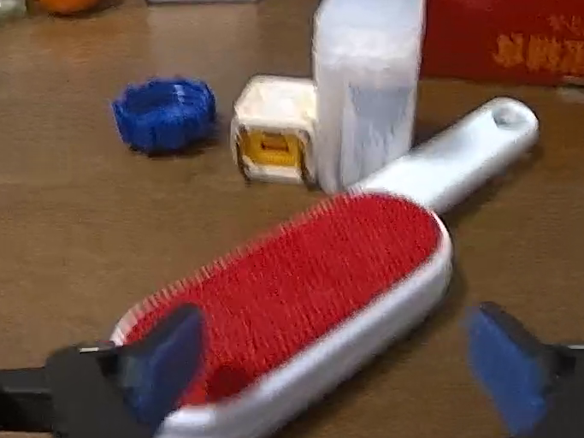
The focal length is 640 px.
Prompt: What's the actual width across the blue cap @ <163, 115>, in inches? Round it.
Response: 2 in

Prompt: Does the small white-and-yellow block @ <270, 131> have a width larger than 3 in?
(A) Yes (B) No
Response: (B)

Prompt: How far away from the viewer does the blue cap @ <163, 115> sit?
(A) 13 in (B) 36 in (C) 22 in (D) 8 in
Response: (A)

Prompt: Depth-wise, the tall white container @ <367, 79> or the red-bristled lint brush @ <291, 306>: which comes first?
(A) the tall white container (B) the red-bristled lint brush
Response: (B)

